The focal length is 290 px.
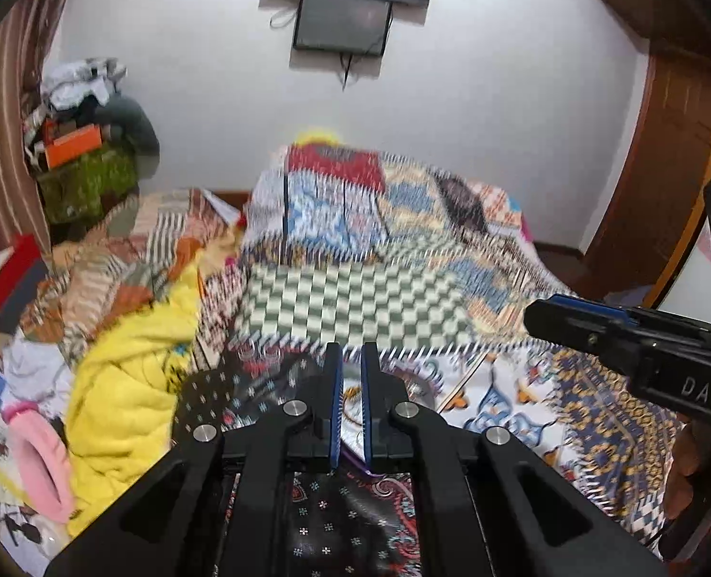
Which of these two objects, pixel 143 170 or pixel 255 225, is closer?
pixel 255 225

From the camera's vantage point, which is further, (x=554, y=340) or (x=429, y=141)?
(x=429, y=141)

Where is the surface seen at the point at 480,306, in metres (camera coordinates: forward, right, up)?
(0.343, 0.156, -0.023)

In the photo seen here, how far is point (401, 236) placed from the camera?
22.74 inches

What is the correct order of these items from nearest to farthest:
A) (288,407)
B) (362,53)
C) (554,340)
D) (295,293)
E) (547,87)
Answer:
(288,407)
(554,340)
(295,293)
(362,53)
(547,87)

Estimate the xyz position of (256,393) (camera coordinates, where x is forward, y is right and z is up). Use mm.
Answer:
(235, -86, -92)

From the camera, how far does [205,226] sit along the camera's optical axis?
77.7 centimetres

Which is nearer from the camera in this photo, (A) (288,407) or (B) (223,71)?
(A) (288,407)

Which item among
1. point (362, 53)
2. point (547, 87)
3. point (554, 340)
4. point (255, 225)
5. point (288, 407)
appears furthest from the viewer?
point (547, 87)

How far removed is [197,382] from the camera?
25.9 cm

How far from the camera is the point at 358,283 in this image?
1.146ft

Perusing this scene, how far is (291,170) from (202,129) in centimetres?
99.0

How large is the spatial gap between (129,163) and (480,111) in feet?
6.045

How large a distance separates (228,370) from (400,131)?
4.611ft

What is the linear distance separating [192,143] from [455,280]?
4.785 ft

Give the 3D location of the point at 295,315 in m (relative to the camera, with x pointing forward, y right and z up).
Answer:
(0.298, -0.062, -0.028)

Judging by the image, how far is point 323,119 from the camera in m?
1.228

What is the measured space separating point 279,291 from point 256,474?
26.9cm

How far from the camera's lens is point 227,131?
1.189 meters

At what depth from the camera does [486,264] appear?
45.0 centimetres

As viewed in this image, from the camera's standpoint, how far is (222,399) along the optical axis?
0.761 ft

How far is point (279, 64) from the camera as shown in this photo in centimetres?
101.2

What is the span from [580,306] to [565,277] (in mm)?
2157
